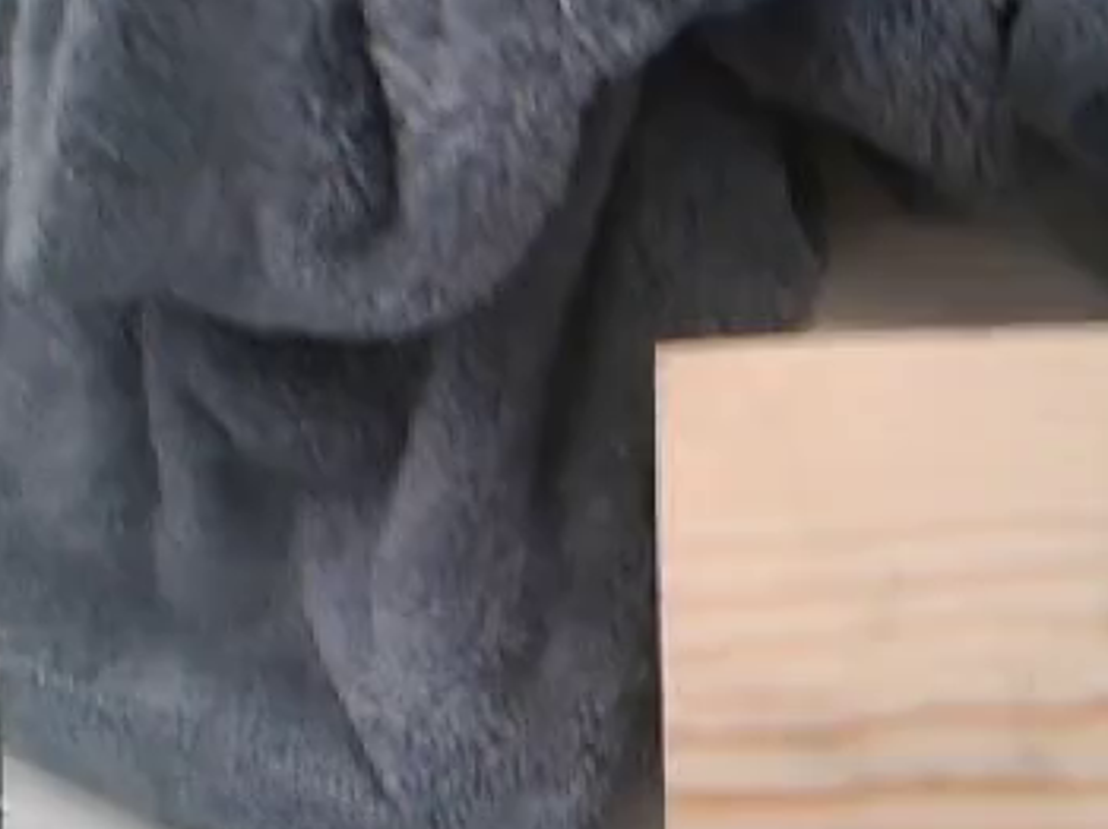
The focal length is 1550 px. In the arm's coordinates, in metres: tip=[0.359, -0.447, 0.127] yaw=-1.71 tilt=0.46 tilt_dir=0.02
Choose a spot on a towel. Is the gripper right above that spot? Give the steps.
Towel: pixel (210, 352)
Going straight down, the gripper lands at: (642, 657)
Gap right in the picture: about -0.071 m
Gap up in the picture: about 0.047 m
Picture right, in the arm's axes = (cos(yaw), sin(yaw)) = (cos(-1.71), sin(-1.71)) = (-0.139, -0.990)
Picture up, in the arm's axes = (-sin(yaw), cos(yaw)) = (0.990, -0.139)
Move = gap right * picture right + gap up * picture up = -0.071 * (-0.139, -0.990) + 0.047 * (0.990, -0.139) = (0.056, 0.064) m
New position = tip + move = (0.359, -0.447) + (0.056, 0.064) = (0.415, -0.383) m
Distance to move = sqrt(0.056^2 + 0.064^2) = 0.085 m
Lined up (within 0.02 m)? 0.085 >= 0.02, so no
